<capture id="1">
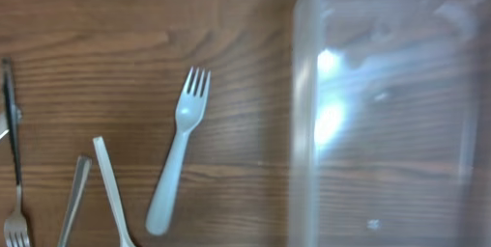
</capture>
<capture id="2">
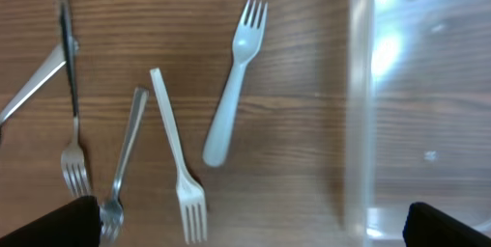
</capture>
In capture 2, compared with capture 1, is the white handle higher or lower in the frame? Higher.
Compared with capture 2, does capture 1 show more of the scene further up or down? Up.
